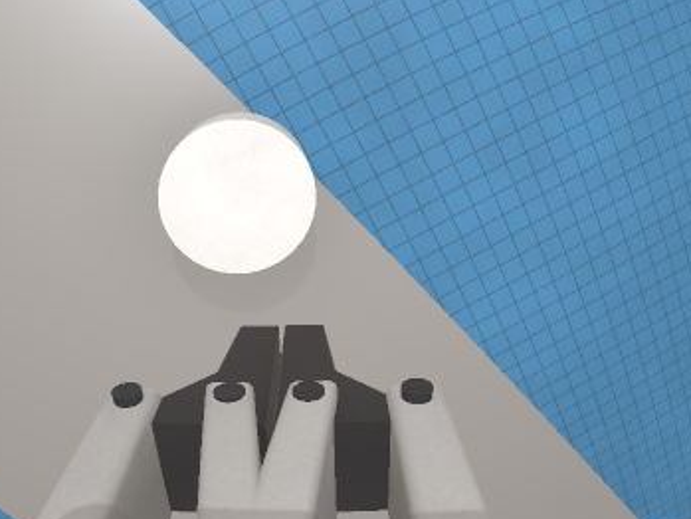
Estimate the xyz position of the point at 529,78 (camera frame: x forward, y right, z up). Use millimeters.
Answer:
(216, 66, 65)

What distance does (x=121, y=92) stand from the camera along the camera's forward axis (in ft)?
0.656

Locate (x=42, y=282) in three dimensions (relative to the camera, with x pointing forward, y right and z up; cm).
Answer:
(21.7, -11.1, -0.8)

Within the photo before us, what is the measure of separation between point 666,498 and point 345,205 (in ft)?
0.778

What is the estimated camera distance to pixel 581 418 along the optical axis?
0.881 feet

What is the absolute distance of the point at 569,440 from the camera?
27.2 centimetres

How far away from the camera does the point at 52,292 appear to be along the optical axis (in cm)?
21.9

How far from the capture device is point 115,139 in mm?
205

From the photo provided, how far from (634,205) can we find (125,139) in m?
0.193

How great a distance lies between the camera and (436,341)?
245 millimetres

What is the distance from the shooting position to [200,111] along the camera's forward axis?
0.206m

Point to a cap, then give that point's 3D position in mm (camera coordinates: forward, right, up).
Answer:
(236, 193), at (194, -33, 20)

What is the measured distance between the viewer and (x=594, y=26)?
212mm
